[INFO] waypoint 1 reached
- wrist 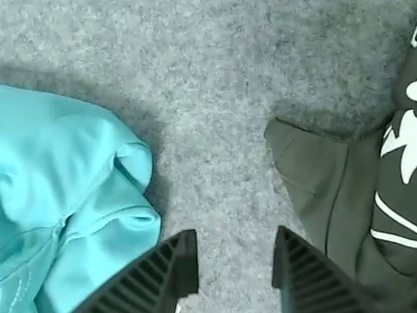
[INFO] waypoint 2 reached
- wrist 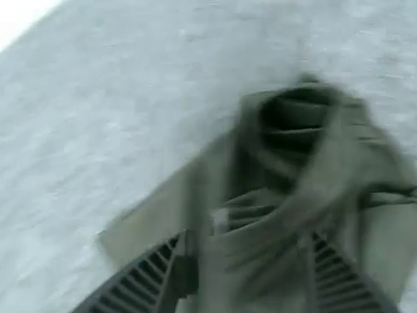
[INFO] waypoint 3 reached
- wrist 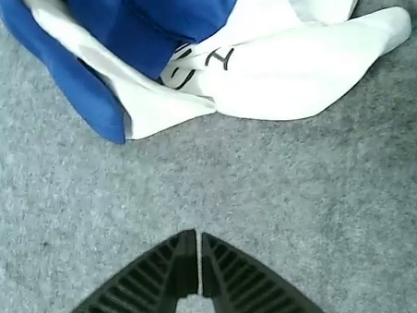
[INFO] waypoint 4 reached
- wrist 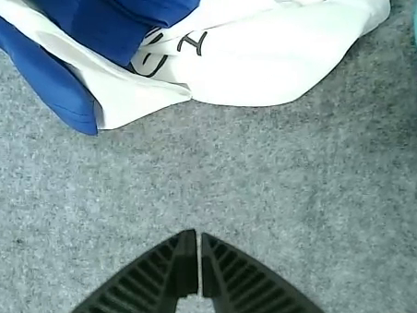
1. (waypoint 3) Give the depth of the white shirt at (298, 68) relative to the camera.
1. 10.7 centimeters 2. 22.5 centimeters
2. 22.5 centimeters
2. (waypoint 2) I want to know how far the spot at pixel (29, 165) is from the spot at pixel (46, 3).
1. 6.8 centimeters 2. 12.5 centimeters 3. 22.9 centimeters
2. 12.5 centimeters
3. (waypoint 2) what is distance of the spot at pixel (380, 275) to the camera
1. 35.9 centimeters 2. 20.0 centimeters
2. 20.0 centimeters
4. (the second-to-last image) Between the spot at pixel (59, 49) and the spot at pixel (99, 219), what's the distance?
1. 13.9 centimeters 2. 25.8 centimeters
1. 13.9 centimeters
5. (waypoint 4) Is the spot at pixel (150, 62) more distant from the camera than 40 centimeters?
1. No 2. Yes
1. No
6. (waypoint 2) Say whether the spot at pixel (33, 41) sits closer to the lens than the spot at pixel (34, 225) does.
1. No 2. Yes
1. No
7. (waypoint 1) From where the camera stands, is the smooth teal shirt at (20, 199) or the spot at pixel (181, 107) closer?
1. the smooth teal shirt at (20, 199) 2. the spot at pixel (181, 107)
1. the smooth teal shirt at (20, 199)
